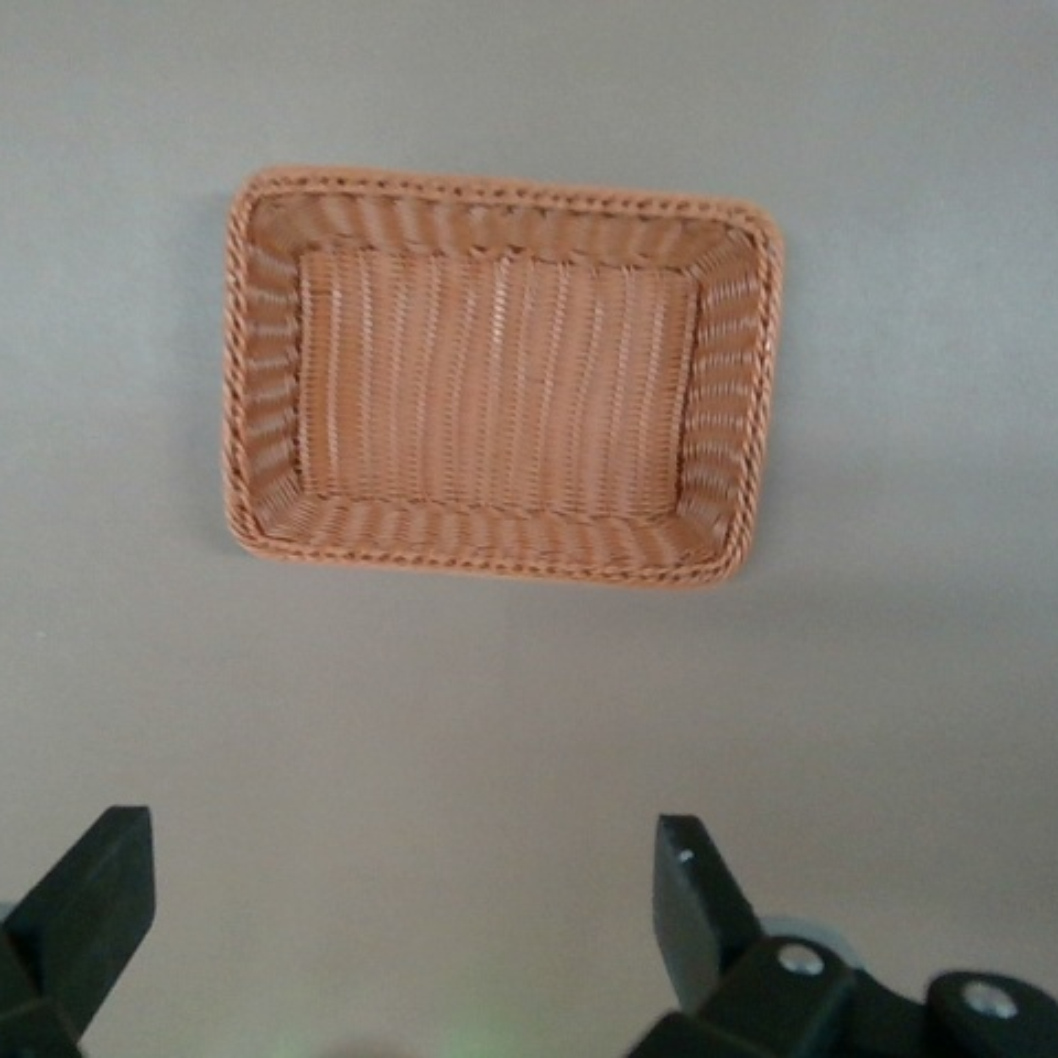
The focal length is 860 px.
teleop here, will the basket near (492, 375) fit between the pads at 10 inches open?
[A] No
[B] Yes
A
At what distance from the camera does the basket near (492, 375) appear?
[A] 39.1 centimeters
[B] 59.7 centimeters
B
